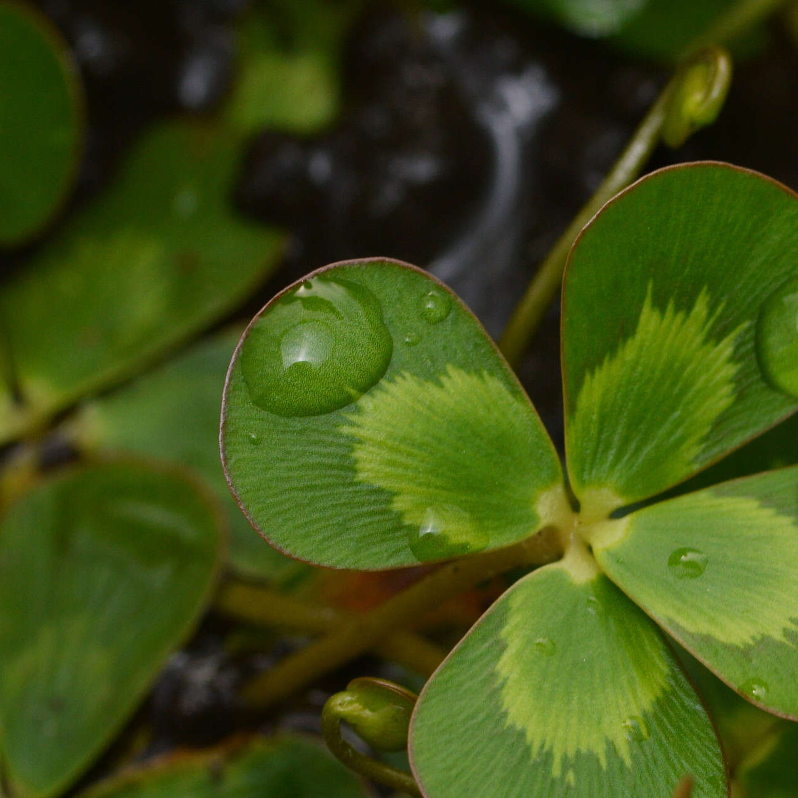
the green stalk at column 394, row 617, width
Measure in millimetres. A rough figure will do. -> Somewhere near 2 mm.
